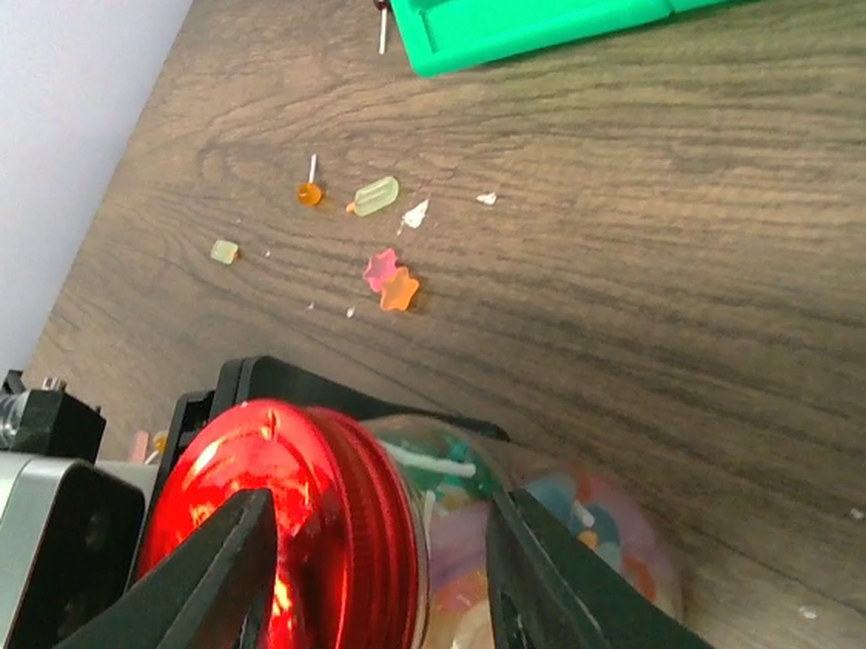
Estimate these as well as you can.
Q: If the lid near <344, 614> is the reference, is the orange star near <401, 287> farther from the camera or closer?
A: farther
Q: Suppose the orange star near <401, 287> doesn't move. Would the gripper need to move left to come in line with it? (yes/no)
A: no
